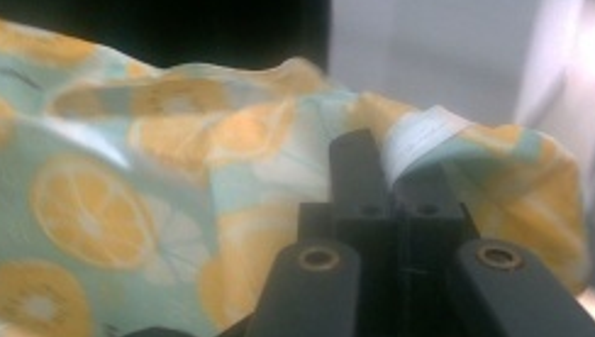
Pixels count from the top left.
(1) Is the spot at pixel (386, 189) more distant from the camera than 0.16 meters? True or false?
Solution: False.
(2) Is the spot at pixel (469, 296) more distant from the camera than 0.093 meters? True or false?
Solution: False.
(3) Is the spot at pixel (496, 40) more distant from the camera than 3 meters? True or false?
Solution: False.
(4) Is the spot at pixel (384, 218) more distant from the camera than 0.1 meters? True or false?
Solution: False.
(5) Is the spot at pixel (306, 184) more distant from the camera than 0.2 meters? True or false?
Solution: False.
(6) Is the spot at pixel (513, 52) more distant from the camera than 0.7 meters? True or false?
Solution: True.
